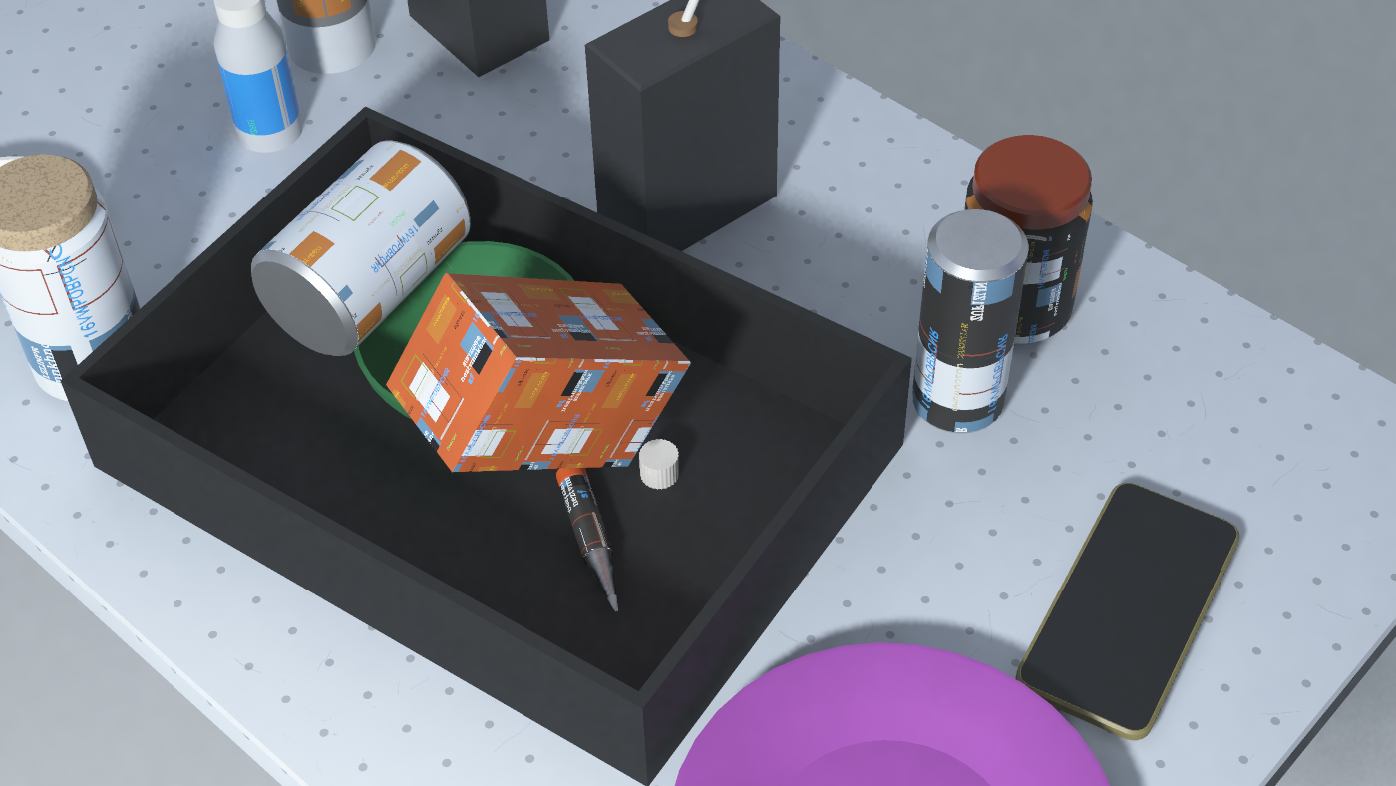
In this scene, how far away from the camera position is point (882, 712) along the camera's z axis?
1028mm

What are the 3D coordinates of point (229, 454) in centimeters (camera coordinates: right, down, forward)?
(-26.6, 3.5, 115.0)

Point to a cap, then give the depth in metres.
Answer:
[659,464], 1.119 metres

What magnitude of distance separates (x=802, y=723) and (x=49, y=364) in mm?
477

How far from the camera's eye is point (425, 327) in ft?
3.320

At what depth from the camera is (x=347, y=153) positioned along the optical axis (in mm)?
1224

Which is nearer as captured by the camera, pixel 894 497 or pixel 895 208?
pixel 894 497

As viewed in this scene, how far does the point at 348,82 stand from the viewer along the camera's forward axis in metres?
1.359

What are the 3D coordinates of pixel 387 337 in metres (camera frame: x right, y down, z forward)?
(-0.181, -0.032, 1.176)

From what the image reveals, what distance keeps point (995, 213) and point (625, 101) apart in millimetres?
223

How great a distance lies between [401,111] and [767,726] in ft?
1.743

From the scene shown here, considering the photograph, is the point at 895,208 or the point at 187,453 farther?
the point at 895,208

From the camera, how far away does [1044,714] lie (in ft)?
3.322

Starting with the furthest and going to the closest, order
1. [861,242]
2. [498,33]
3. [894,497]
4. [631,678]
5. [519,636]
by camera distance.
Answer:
[498,33] → [861,242] → [894,497] → [631,678] → [519,636]

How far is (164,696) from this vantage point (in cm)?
211.5

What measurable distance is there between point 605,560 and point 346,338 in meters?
0.186

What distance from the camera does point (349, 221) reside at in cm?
110.0

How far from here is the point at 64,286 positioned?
1103 millimetres
